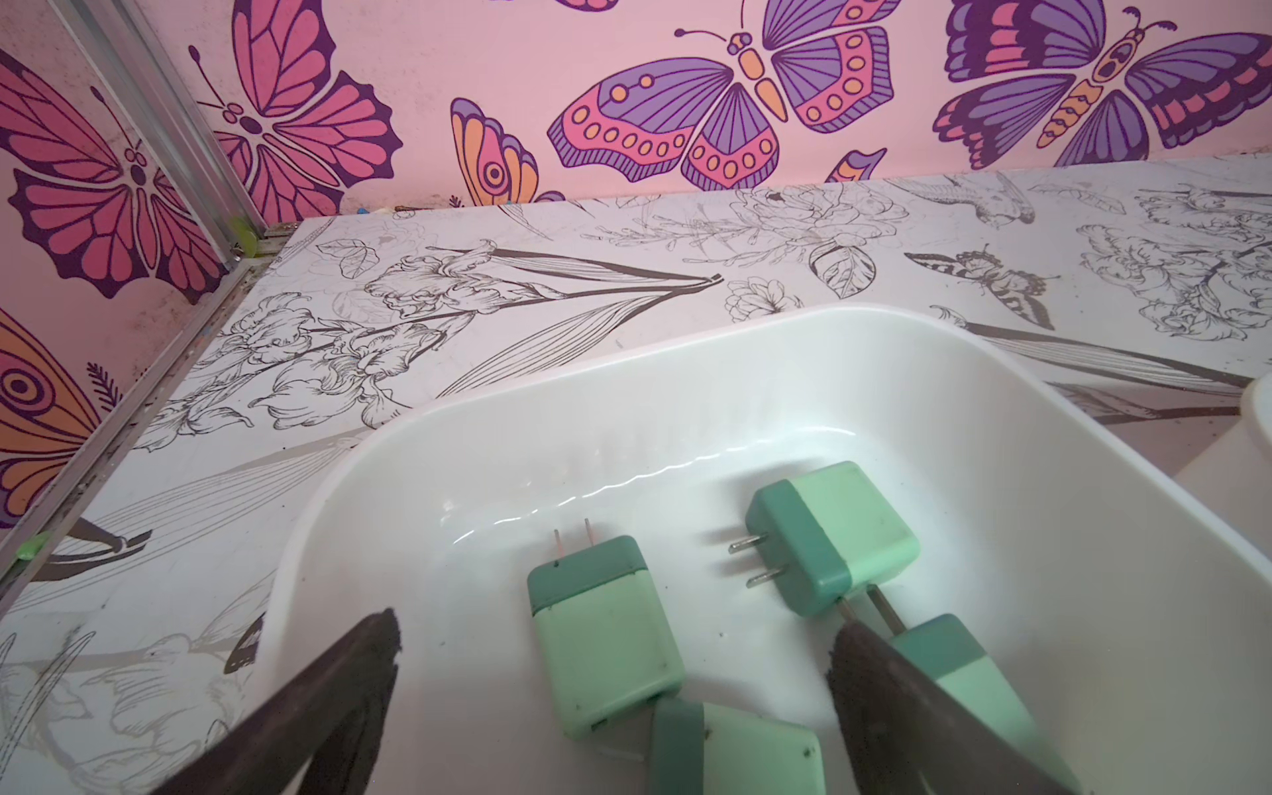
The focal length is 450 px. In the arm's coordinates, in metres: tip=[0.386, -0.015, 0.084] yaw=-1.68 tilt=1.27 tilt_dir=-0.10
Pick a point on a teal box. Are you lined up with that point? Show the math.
Teal box: pixel (607, 644)
Where the gripper would land if lowered straight down: (620, 707)
Gap right in the image ≈ -0.005 m
Gap up in the image ≈ 0.015 m
Image right, in the arm's axes = (cos(yaw), sin(yaw)) = (cos(-1.68), sin(-1.68)) = (-0.109, -0.994)
Image up, in the arm's axes = (-sin(yaw), cos(yaw)) = (0.994, -0.109)
Move = gap right · image right + gap up · image up = -0.005 · (-0.109, -0.994) + 0.015 · (0.994, -0.109) = (0.015, 0.003) m
New position = tip + move = (0.386, -0.015) + (0.015, 0.003) = (0.401, -0.012) m
Distance to move = √(0.015² + 0.003²) = 0.015 m
Lined up (within 0.02 m)? 0.015 < 0.02, so yes
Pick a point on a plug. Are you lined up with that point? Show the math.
Plug: pixel (717, 749)
Where the gripper would land if lowered straight down: (620, 707)
Gap right in the image ≈ 0.026 m
Gap up in the image ≈ -0.010 m
Image right, in the arm's axes = (cos(yaw), sin(yaw)) = (cos(-1.68), sin(-1.68)) = (-0.109, -0.994)
Image up, in the arm's axes = (-sin(yaw), cos(yaw)) = (0.994, -0.109)
Move = gap right · image right + gap up · image up = 0.026 · (-0.109, -0.994) + (-0.010) · (0.994, -0.109) = (-0.013, -0.025) m
New position = tip + move = (0.386, -0.015) + (-0.013, -0.025) = (0.373, -0.040) m
Distance to move = √((-0.013)² + (-0.025)²) = 0.028 m
Lined up (within 0.02 m)? 0.028 ≥ 0.02, so no
